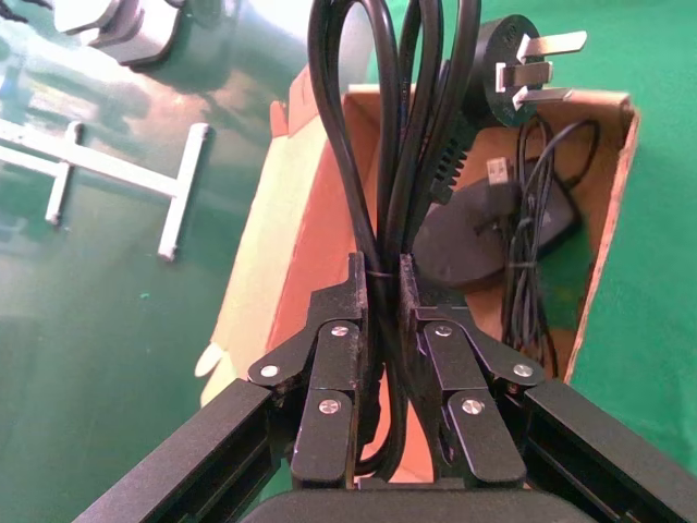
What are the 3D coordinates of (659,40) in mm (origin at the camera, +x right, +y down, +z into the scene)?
(182, -129, 273)

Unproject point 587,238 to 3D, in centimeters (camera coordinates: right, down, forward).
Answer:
(14.3, -1.4, 28.1)

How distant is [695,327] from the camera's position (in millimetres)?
243

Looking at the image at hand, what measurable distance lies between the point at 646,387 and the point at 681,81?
0.567ft

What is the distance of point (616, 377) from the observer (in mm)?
260

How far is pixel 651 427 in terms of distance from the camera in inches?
9.73

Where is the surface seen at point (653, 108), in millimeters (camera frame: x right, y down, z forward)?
(177, -89, 270)

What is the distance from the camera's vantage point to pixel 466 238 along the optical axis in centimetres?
31.9

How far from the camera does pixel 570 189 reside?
0.948ft

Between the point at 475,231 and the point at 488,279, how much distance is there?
0.109 feet

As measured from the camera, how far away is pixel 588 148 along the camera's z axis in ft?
0.930

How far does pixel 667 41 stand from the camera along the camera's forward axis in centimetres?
27.0

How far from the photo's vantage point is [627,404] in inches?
10.02

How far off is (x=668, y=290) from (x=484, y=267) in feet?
0.335

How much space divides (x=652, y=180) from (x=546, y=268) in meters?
0.076

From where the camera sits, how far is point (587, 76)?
0.967 feet

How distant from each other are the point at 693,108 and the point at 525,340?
159 millimetres

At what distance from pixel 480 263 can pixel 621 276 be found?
0.082 m
